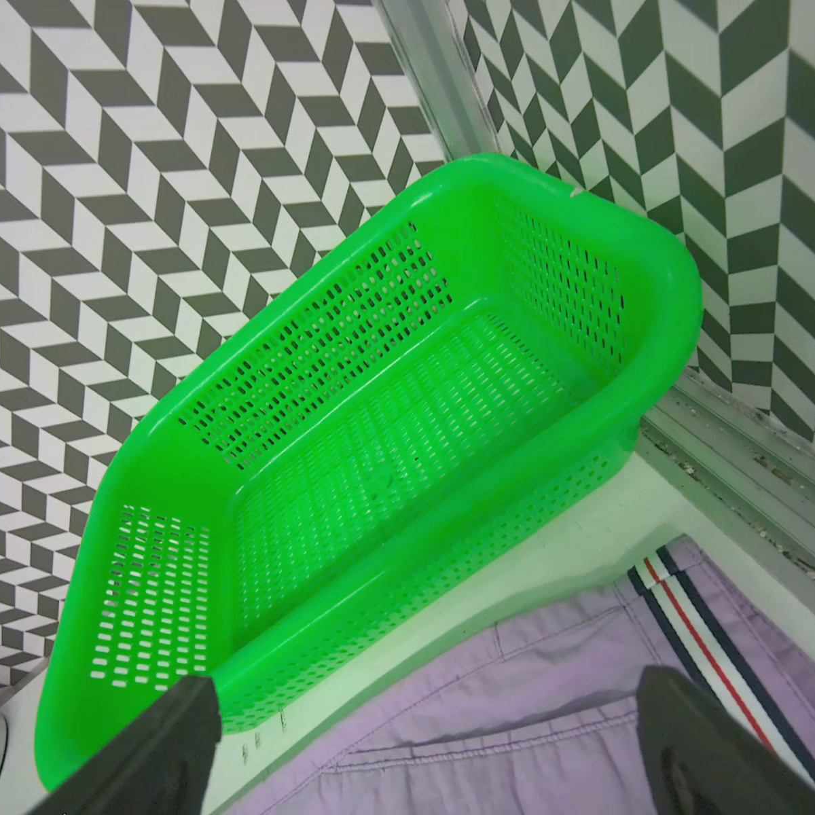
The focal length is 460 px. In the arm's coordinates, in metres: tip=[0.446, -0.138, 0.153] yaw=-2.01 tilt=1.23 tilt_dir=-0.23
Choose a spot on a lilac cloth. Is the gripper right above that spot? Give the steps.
Lilac cloth: pixel (501, 731)
Where the gripper would land: (563, 764)
Error right in the picture ≈ -0.025 m
Error up in the picture ≈ 0.013 m
Picture right, in the arm's axes = (cos(yaw), sin(yaw)) = (cos(-2.01), sin(-2.01)) = (-0.425, -0.905)
Picture up, in the arm's axes = (-sin(yaw), cos(yaw)) = (0.905, -0.425)
Move = error right × picture right + error up × picture up = -0.025 × (-0.425, -0.905) + 0.013 × (0.905, -0.425) = (0.022, 0.017) m
Target = tip + move = (0.446, -0.138) + (0.022, 0.017) = (0.468, -0.121) m
Length of the move = √(0.022² + 0.017²) = 0.028 m
Lined up (within 0.02 m)? 0.028 ≥ 0.02, so no
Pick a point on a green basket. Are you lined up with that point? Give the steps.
Green basket: pixel (428, 397)
Where the gripper would land: (563, 764)
Error right in the picture ≈ -0.047 m
Error up in the picture ≈ 0.217 m
Picture right, in the arm's axes = (cos(yaw), sin(yaw)) = (cos(-2.01), sin(-2.01)) = (-0.425, -0.905)
Picture up, in the arm's axes = (-sin(yaw), cos(yaw)) = (0.905, -0.425)
Move = error right × picture right + error up × picture up = -0.047 × (-0.425, -0.905) + 0.217 × (0.905, -0.425) = (0.216, -0.050) m
Target = tip + move = (0.446, -0.138) + (0.216, -0.050) = (0.662, -0.188) m
Length of the move = √(0.216² + (-0.050)²) = 0.222 m
Lined up (within 0.02 m)? 0.222 ≥ 0.02, so no
